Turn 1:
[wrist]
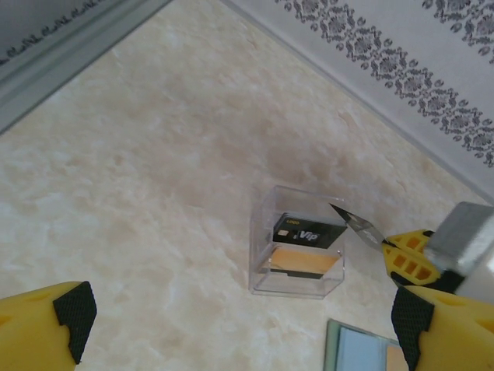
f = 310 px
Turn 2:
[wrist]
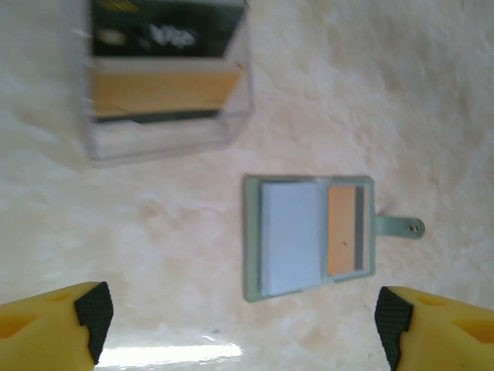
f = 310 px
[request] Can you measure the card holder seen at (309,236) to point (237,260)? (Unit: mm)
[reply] 73 mm.
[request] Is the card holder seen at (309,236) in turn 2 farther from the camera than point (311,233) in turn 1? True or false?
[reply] False.
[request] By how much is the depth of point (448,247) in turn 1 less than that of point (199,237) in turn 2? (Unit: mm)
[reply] 69 mm.
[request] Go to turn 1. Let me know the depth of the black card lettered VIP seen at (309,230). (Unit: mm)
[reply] 365 mm.
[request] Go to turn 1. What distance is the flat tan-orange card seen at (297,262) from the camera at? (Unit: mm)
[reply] 353 mm.
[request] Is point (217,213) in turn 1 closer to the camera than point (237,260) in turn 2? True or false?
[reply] False.
